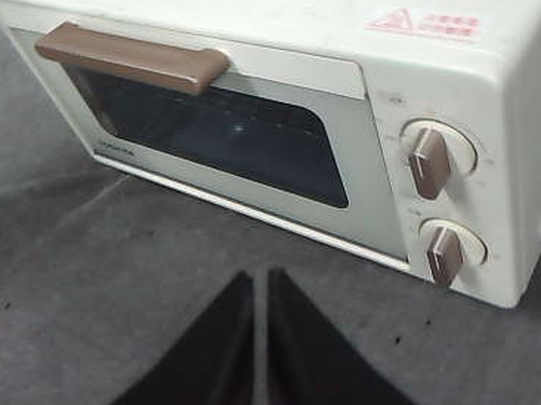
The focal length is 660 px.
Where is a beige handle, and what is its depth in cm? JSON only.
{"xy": [188, 71], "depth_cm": 34.3}
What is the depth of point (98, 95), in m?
0.490
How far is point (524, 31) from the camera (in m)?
0.273
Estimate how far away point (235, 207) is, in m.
0.497
